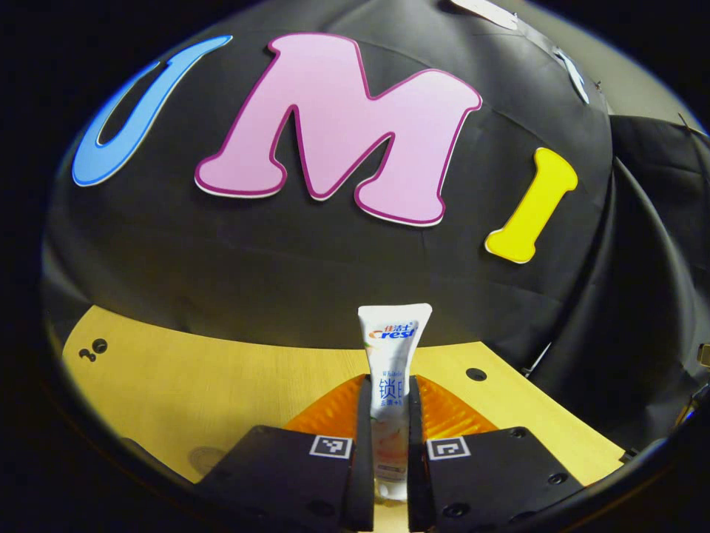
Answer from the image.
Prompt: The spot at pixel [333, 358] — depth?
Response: 46.6 cm

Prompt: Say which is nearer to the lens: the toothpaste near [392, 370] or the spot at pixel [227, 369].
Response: the toothpaste near [392, 370]

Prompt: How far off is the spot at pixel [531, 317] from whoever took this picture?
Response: 54.9 cm

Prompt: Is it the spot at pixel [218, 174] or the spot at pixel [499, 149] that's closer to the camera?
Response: the spot at pixel [218, 174]

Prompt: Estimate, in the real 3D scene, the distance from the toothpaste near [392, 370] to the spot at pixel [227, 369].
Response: 38.6 cm

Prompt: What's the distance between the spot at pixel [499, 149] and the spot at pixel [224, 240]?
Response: 47.7 cm

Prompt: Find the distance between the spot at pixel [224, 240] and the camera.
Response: 30.5 cm

